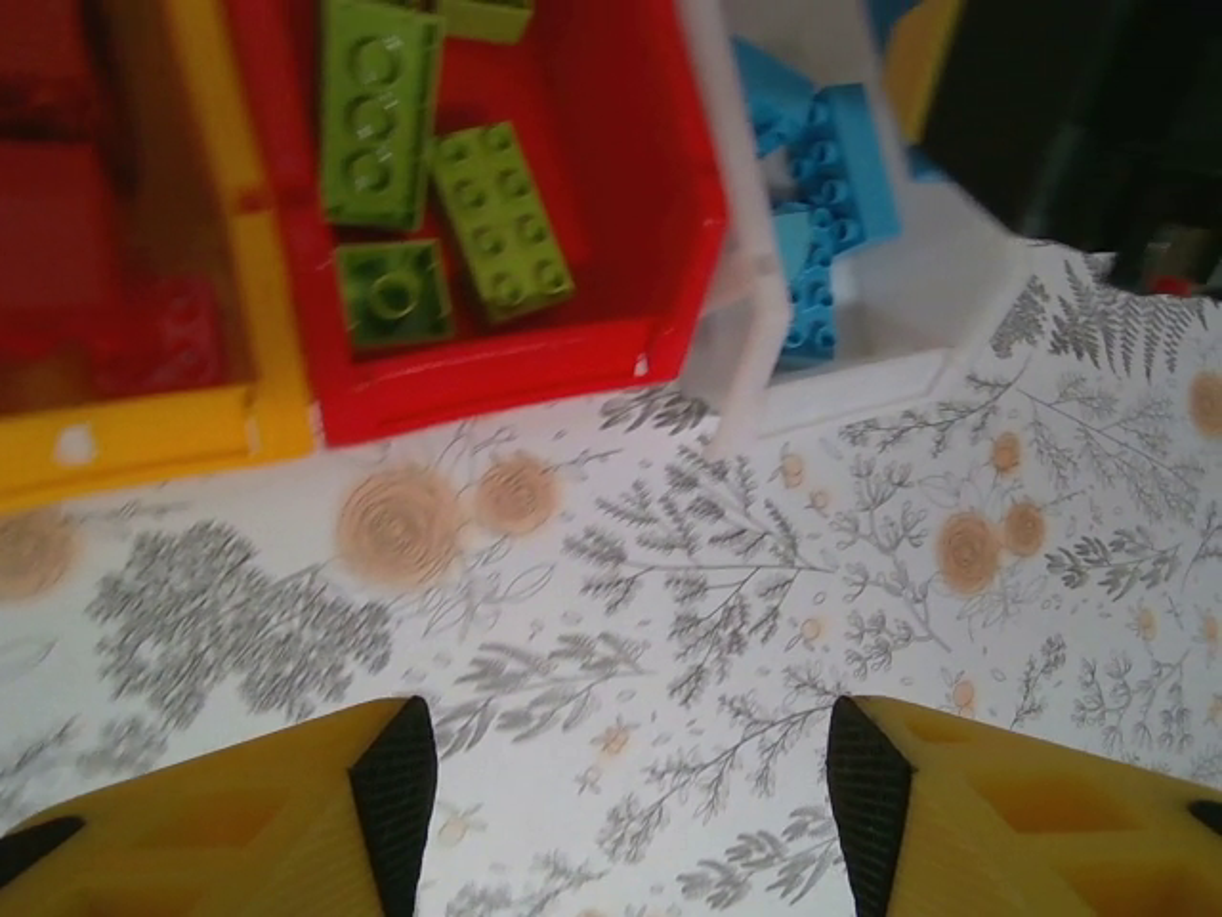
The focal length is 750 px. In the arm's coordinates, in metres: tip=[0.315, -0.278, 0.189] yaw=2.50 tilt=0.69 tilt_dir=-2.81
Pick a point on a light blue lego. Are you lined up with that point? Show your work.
Light blue lego: pixel (778, 90)
Where the gripper would land if it went straight down: (411, 613)
Error right in the image ~ 0.127 m
Error up in the image ~ 0.192 m
Image right, in the arm's axes = (cos(yaw), sin(yaw)) = (cos(2.50), sin(2.50)) = (-0.801, 0.598)
Image up, in the arm's axes = (-sin(yaw), cos(yaw)) = (-0.598, -0.801)
Move = error right * image right + error up * image up = 0.127 * (-0.801, 0.598) + 0.192 * (-0.598, -0.801) = (-0.217, -0.078) m
Goal = tip + move = (0.315, -0.278) + (-0.217, -0.078) = (0.098, -0.356) m
Length of the move = sqrt((-0.217)**2 + (-0.078)**2) = 0.231 m
Lined up (within 0.02 m)? 0.231 >= 0.02, so no
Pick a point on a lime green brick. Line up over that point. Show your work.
Lime green brick: pixel (392, 281)
Where the gripper would land if it went straight down: (411, 613)
Error right in the image ~ -0.011 m
Error up in the image ~ 0.104 m
Image right, in the arm's axes = (cos(yaw), sin(yaw)) = (cos(2.50), sin(2.50)) = (-0.801, 0.598)
Image up, in the arm's axes = (-sin(yaw), cos(yaw)) = (-0.598, -0.801)
Move = error right * image right + error up * image up = -0.011 * (-0.801, 0.598) + 0.104 * (-0.598, -0.801) = (-0.053, -0.090) m
Goal = tip + move = (0.315, -0.278) + (-0.053, -0.090) = (0.262, -0.368) m
Length of the move = sqrt((-0.053)**2 + (-0.090)**2) = 0.104 m
Lined up to begin with (within 0.02 m)? 0.104 >= 0.02, so no
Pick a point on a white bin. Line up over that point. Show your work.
White bin: pixel (923, 297)
Where the gripper would land if it went straight down: (411, 613)
Error right in the image ~ 0.195 m
Error up in the image ~ 0.120 m
Image right, in the arm's axes = (cos(yaw), sin(yaw)) = (cos(2.50), sin(2.50)) = (-0.801, 0.598)
Image up, in the arm's axes = (-sin(yaw), cos(yaw)) = (-0.598, -0.801)
Move = error right * image right + error up * image up = 0.195 * (-0.801, 0.598) + 0.120 * (-0.598, -0.801) = (-0.228, 0.020) m
Goal = tip + move = (0.315, -0.278) + (-0.228, 0.020) = (0.087, -0.258) m
Length of the move = sqrt((-0.228)**2 + 0.020**2) = 0.229 m
Lined up to begin with (within 0.02 m)? 0.229 >= 0.02, so no
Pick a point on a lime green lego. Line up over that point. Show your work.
Lime green lego: pixel (379, 75)
Where the gripper would land if it went straight down: (411, 613)
Error right in the image ~ -0.019 m
Error up in the image ~ 0.162 m
Image right, in the arm's axes = (cos(yaw), sin(yaw)) = (cos(2.50), sin(2.50)) = (-0.801, 0.598)
Image up, in the arm's axes = (-sin(yaw), cos(yaw)) = (-0.598, -0.801)
Move = error right * image right + error up * image up = -0.019 * (-0.801, 0.598) + 0.162 * (-0.598, -0.801) = (-0.082, -0.141) m
Goal = tip + move = (0.315, -0.278) + (-0.082, -0.141) = (0.233, -0.419) m
Length of the move = sqrt((-0.082)**2 + (-0.141)**2) = 0.163 m
Lined up to begin with (within 0.02 m)? 0.163 >= 0.02, so no
